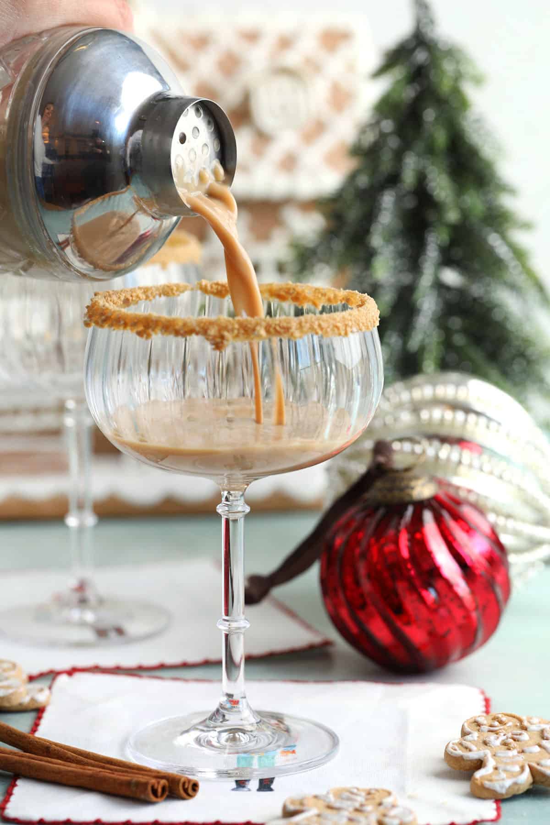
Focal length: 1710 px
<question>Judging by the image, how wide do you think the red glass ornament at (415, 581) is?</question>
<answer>7.4 centimetres</answer>
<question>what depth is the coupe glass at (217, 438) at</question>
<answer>56.1 centimetres</answer>
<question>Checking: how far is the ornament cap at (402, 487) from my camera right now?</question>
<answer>68.2 centimetres</answer>
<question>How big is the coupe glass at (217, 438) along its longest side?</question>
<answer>16.5 centimetres</answer>
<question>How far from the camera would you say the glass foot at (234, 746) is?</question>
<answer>60.2 centimetres</answer>
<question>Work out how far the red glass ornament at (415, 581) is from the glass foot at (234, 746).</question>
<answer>10.4 centimetres</answer>
